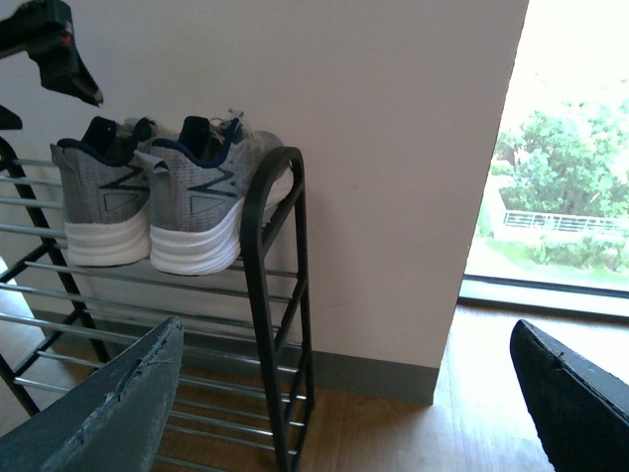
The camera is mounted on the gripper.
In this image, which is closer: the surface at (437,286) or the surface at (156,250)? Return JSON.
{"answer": "surface at (156,250)"}
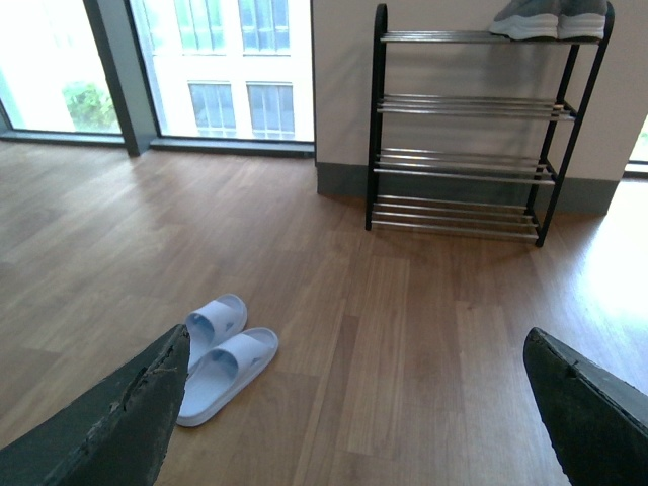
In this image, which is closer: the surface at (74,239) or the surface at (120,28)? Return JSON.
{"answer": "surface at (74,239)"}
